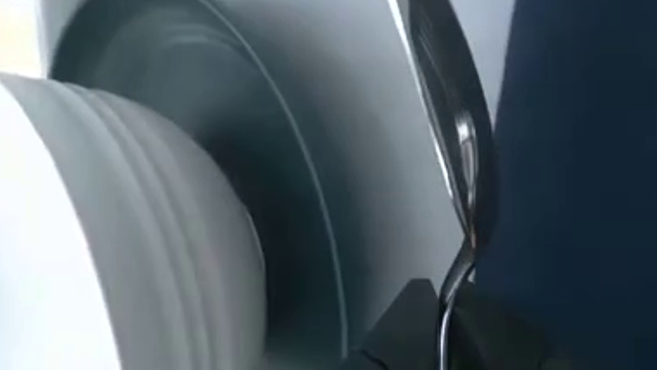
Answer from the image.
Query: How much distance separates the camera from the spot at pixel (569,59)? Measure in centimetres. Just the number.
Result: 12.8
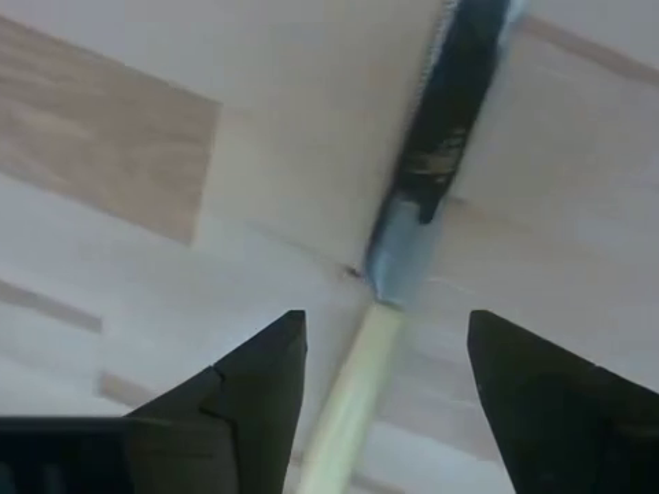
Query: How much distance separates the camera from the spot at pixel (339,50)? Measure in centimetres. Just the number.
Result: 10.5
